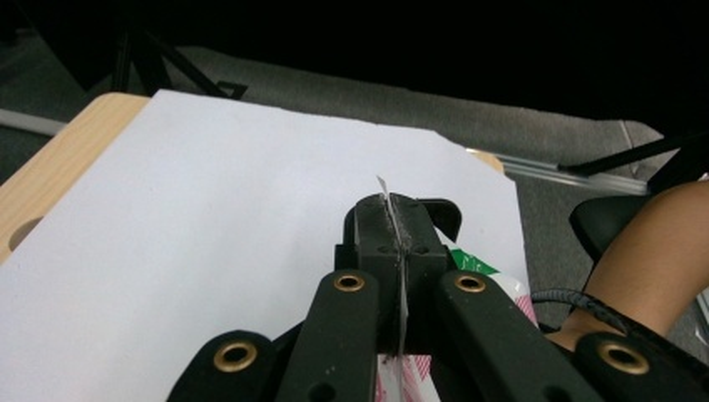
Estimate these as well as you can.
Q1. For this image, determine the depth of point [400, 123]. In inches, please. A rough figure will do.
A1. approx. 62 in

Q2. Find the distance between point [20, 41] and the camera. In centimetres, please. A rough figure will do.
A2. approx. 179 cm

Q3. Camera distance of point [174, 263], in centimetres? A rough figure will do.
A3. approx. 35 cm

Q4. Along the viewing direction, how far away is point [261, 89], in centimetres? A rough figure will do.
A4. approx. 165 cm

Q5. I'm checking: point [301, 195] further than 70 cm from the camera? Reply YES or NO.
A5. NO

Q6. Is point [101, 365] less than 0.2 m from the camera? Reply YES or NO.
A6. NO

